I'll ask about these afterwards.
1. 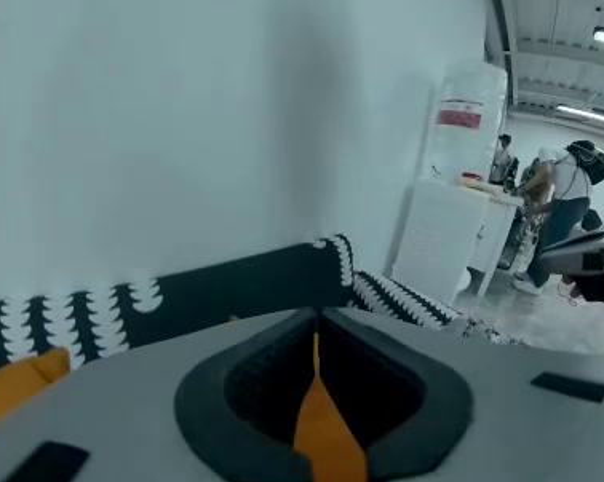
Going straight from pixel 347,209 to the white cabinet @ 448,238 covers 0.454 metres.
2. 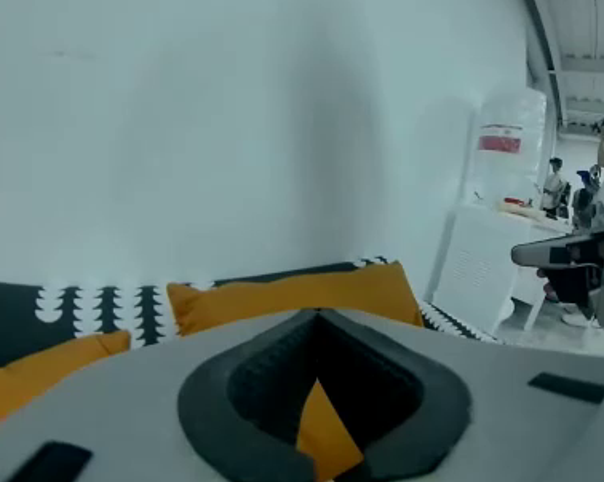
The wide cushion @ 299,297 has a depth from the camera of 0.436 metres.
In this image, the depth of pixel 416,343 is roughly 0.075 metres.
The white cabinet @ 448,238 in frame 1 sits 0.833 metres from the camera.
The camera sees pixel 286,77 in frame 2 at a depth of 0.395 metres.
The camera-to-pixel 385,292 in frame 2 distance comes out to 0.537 metres.
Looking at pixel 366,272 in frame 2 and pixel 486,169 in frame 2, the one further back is pixel 486,169 in frame 2.
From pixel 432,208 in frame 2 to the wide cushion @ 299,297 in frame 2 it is 0.651 metres.
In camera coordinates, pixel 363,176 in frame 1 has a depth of 0.679 metres.
